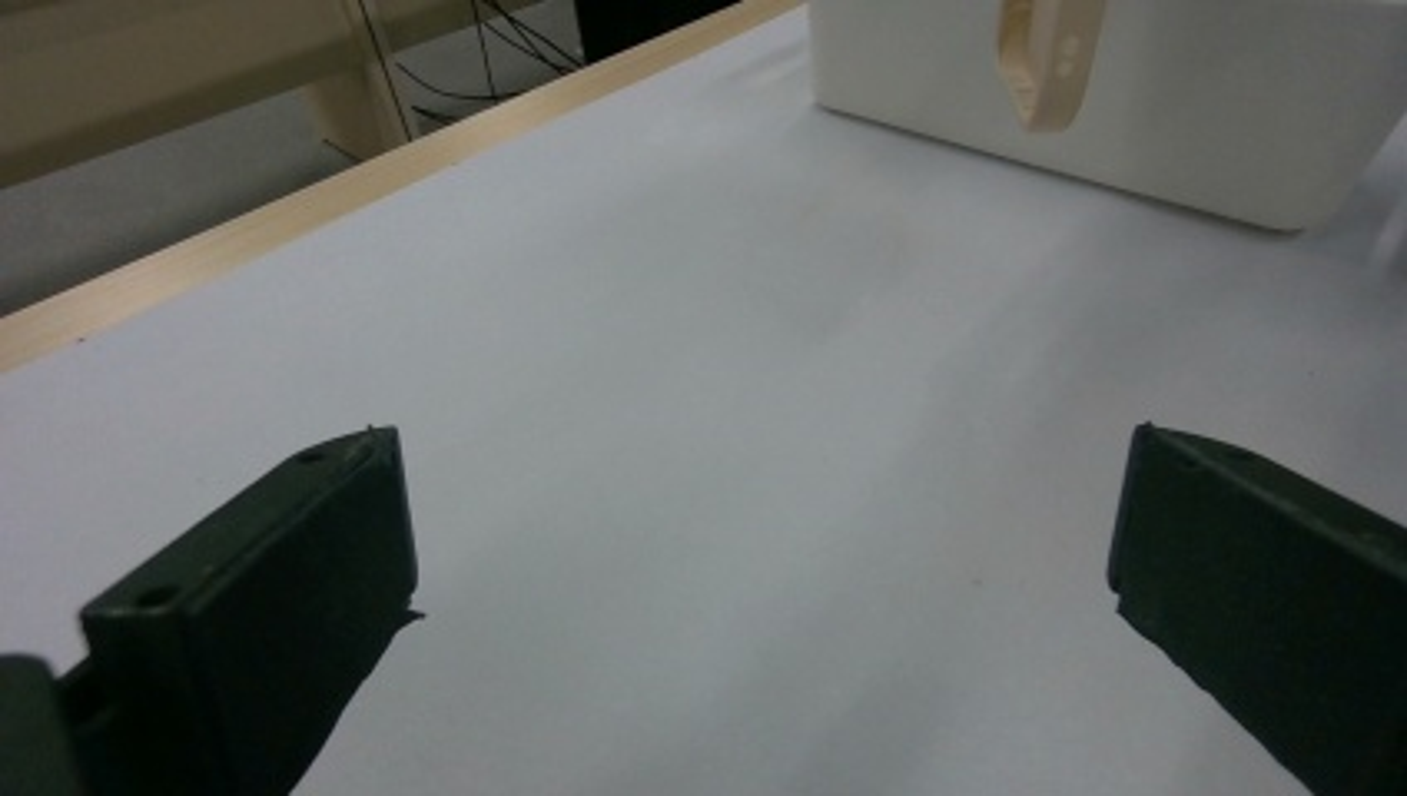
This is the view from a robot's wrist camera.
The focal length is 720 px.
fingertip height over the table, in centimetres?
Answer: approximately 10.7 cm
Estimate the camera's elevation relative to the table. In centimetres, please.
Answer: approximately 19.4 cm
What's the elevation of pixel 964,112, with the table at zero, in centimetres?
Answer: approximately 2.6 cm
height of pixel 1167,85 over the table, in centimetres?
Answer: approximately 5.9 cm
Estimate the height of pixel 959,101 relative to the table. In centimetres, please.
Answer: approximately 3.1 cm
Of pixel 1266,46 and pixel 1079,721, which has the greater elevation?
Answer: pixel 1266,46
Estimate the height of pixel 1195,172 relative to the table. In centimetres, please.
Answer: approximately 2.5 cm
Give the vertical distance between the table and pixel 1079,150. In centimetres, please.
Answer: approximately 2.2 cm
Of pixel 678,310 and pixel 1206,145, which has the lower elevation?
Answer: pixel 678,310
